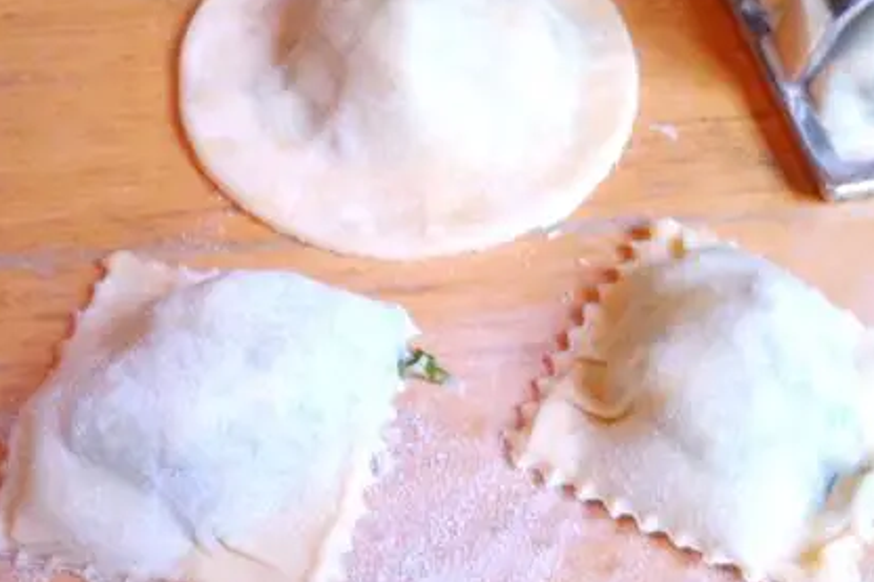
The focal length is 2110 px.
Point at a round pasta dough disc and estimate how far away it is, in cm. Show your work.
Location: (408, 85)
Opposite edges: (181, 80), (635, 85)
Span in the image = sqrt((635 - 181)^2 + (85 - 80)^2) = 454 px
Actual span: about 9.4 cm
Distance = focal length * actual span / span in the image = 2110 * 9.4 / 454 = 43.7 cm
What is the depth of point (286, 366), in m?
0.395
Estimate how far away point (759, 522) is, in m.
0.388
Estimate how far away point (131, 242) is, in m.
0.427
